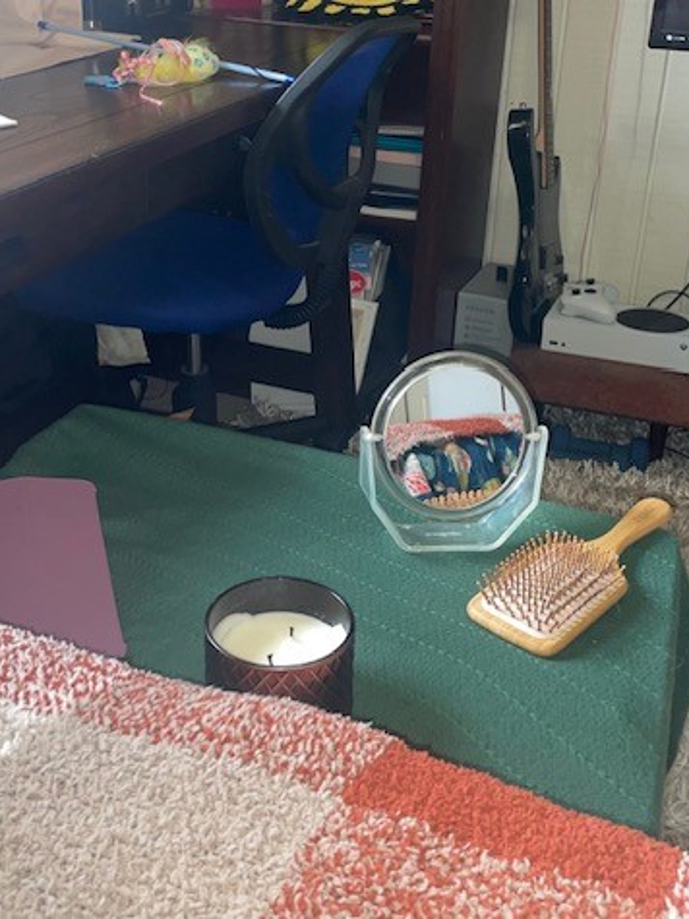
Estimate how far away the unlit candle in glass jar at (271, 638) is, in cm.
98.3
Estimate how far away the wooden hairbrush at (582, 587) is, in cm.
111.7
